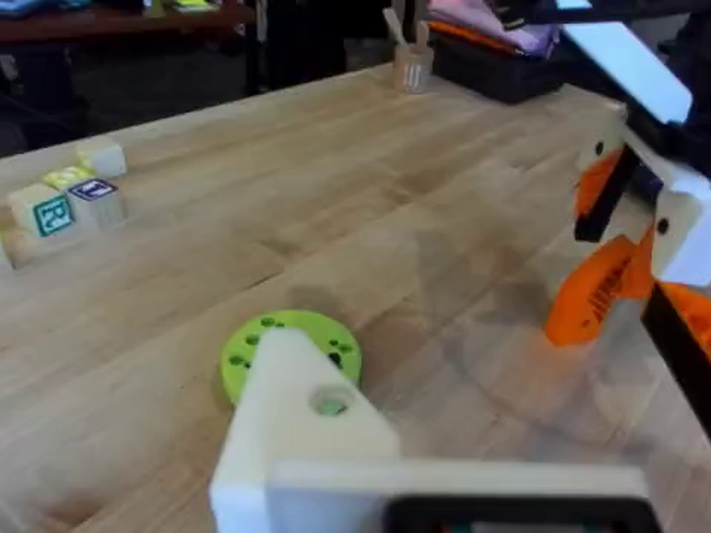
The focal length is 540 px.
Operator: Based on this photo, what's the distance between the spot at pixel (387, 468) and the spot at pixel (419, 348)? [mm]
Robot: 297
Operator: What is the distance between the camera and the spot at pixel (270, 273)? [mm]
Robot: 441
Operator: Okay, the spot at pixel (439, 495) versus the spot at pixel (545, 243): which one's closer to the camera?
Robot: spot at pixel (439, 495)
Operator: Depth estimate for the spot at pixel (231, 73), please. [mm]
Robot: 3085
